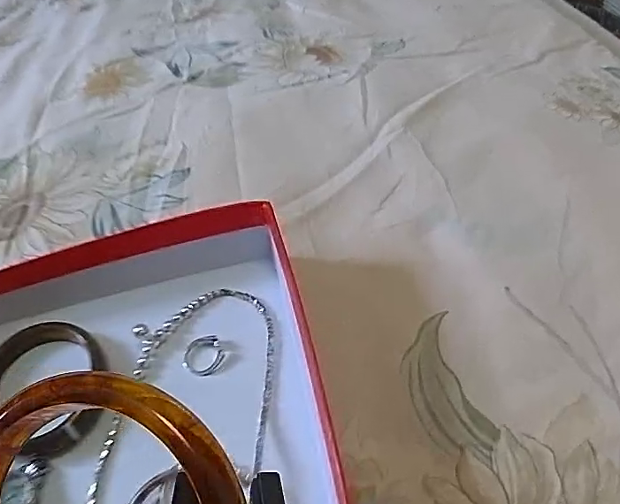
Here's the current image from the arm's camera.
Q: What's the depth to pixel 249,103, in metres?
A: 0.416 m.
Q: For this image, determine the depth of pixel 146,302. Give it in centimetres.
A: 27.5 cm.
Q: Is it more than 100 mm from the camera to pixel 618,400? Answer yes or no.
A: Yes.
